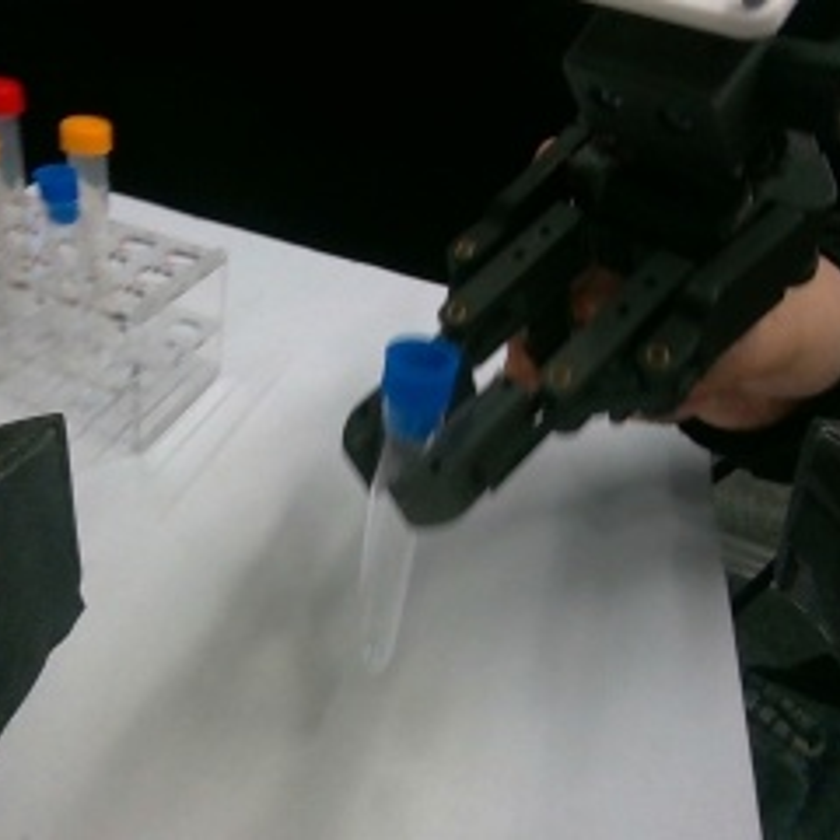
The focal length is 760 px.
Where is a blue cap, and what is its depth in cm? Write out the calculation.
Pixel: (421, 358)
Endpoints: (408, 434), (427, 338)
Size in the image = √((427 - 408)² + (434 - 338)²) = 98 px
Real size ≈ 2.3 cm
Depth = focal length × real size / size in the image = 760 × 2.3 / 98 = 17.8 cm
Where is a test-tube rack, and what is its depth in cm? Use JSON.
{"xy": [106, 355], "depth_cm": 33.8}
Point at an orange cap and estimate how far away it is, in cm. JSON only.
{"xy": [85, 131], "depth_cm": 33.6}
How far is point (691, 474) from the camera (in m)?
0.409
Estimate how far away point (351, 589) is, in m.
0.305
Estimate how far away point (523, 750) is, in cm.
26.0
